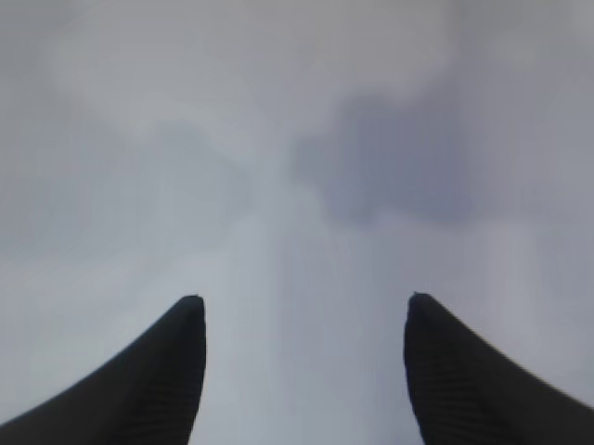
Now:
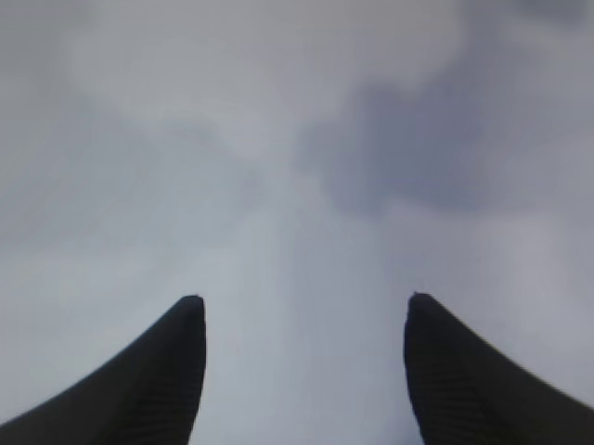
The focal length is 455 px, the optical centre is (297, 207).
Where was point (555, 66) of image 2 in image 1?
[534, 87]
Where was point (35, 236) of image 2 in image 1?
[19, 248]
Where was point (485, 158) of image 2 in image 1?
[467, 175]
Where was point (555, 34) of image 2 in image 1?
[534, 57]
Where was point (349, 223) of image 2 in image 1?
[334, 238]
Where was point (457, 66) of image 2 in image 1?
[439, 86]
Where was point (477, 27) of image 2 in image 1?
[459, 48]
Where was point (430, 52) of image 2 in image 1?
[414, 72]
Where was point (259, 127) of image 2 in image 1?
[246, 142]
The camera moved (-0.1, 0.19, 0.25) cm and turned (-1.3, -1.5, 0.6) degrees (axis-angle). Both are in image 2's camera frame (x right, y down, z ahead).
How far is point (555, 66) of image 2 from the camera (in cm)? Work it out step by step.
In image 1: (534, 87)
Lens distortion: small
Without the rotation = (534, 87) rotated by (1.3, 1.5, -0.6) degrees = (550, 71)
Parallax in x = 550 − 555 = -5 px, too small to triangulate
Depth ≈ 22.2 cm
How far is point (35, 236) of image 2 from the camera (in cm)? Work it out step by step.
In image 1: (19, 248)
Lens distortion: small
Without the rotation = (19, 248) rotated by (1.3, 1.5, -0.6) degrees = (36, 240)
Parallax in y = 240 − 236 = 4 px, too small to triangulate
Depth ≈ 23.4 cm
